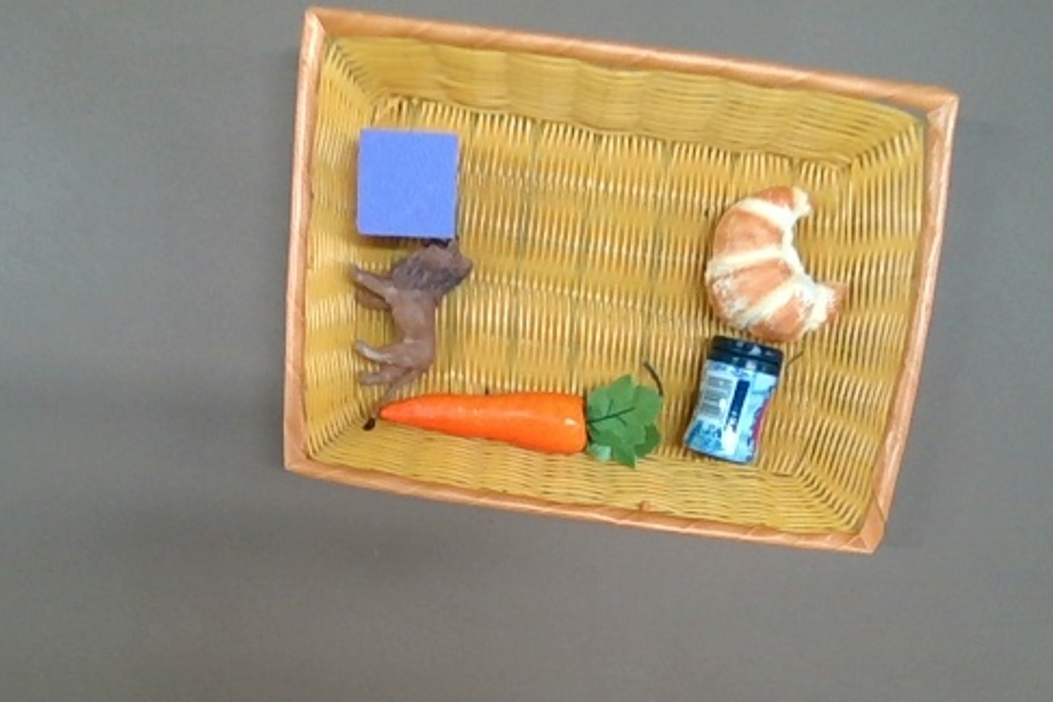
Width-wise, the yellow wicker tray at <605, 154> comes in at 39.5 cm.
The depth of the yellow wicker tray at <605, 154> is 56.1 cm.
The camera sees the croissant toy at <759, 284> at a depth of 52.8 cm.
